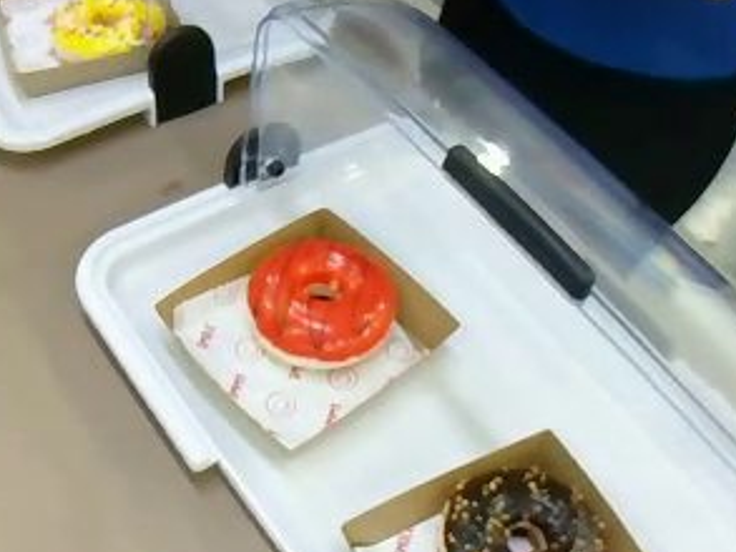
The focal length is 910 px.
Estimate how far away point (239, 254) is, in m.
0.566
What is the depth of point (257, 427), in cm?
52.8
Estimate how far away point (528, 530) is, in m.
0.492
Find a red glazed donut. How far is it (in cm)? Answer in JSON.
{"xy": [322, 299], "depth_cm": 55.1}
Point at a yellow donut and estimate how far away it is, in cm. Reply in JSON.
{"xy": [99, 23], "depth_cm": 68.1}
